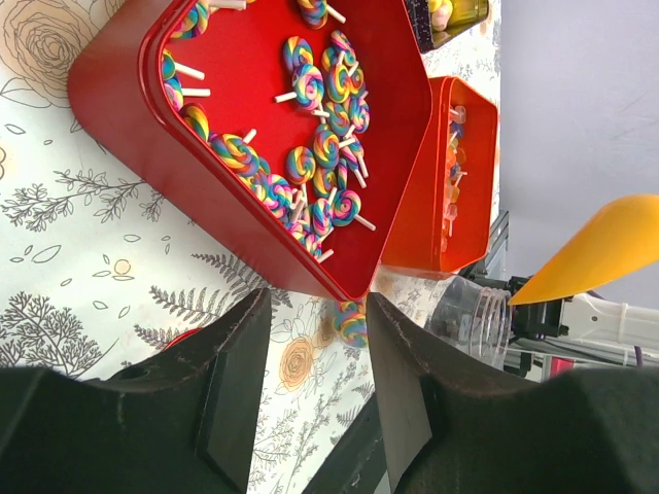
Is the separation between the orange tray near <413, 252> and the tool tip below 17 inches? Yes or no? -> yes
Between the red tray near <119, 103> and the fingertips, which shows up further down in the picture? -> the fingertips
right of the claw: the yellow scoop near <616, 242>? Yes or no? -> yes
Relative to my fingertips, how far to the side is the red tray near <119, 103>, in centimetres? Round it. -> left 7
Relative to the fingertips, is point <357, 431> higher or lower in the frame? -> lower
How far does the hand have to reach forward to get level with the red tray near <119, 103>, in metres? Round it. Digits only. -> 0.05
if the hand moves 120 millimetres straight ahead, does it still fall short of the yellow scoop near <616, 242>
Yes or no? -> no
